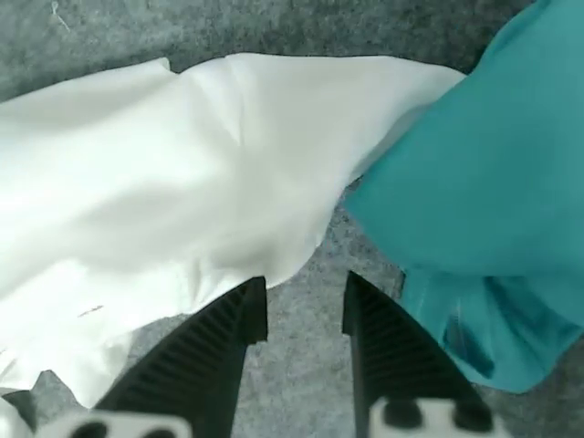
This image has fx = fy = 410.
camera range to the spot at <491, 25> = 15.1 cm
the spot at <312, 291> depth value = 18.9 cm
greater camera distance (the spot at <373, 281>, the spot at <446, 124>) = The spot at <373, 281>
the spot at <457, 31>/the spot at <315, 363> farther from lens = The spot at <315, 363>
